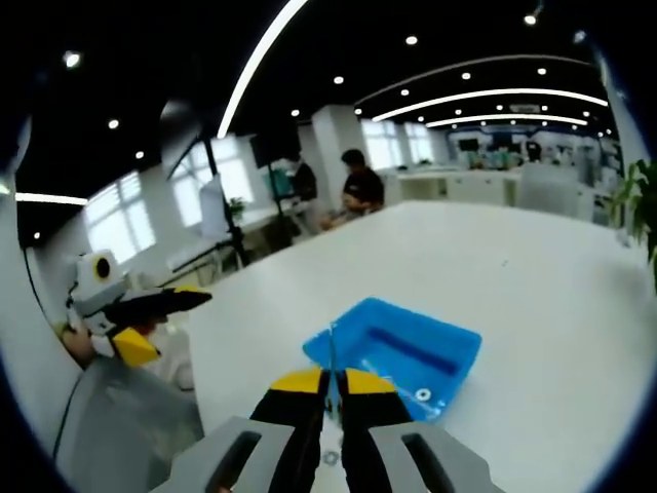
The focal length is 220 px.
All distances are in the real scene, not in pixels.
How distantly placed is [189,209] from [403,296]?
3.725m

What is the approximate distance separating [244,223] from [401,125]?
4.971 metres

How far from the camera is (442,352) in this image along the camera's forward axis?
0.703 ft

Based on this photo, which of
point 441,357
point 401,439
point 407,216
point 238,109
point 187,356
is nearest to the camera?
point 401,439

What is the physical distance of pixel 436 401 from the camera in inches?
6.78

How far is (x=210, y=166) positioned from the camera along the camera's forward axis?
735mm

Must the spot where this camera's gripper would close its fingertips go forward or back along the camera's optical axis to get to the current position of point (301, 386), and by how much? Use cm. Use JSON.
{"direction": "back", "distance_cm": 4.6}

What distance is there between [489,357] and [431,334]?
8.9 cm

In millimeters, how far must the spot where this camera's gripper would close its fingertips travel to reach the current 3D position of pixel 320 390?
51

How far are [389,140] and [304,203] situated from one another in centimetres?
383.3

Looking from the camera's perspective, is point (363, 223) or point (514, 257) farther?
point (363, 223)

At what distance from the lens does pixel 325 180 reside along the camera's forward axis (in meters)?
4.083

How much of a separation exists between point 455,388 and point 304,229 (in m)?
2.125

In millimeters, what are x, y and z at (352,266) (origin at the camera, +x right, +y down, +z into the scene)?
(52, 10, 529)

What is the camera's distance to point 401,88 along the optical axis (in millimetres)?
2913

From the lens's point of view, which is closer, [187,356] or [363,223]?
[187,356]

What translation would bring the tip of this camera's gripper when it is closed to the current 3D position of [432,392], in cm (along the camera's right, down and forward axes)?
(10.4, 7.7, 5.8)

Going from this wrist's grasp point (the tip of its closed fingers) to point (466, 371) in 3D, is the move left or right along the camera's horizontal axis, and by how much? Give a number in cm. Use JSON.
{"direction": "right", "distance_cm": 11.6}

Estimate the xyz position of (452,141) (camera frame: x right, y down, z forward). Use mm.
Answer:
(3182, -3193, 4414)

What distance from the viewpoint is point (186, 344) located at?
63.7 centimetres

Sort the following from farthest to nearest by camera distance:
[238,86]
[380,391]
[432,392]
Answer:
[238,86] > [432,392] > [380,391]

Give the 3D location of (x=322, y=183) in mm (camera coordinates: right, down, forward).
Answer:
(-164, -1556, 4071)

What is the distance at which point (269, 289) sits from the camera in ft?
1.709

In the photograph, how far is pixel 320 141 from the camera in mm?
3444

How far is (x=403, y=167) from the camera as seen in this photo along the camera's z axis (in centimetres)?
490.1

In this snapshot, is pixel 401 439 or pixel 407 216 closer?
pixel 401 439

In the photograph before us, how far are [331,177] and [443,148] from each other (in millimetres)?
3874
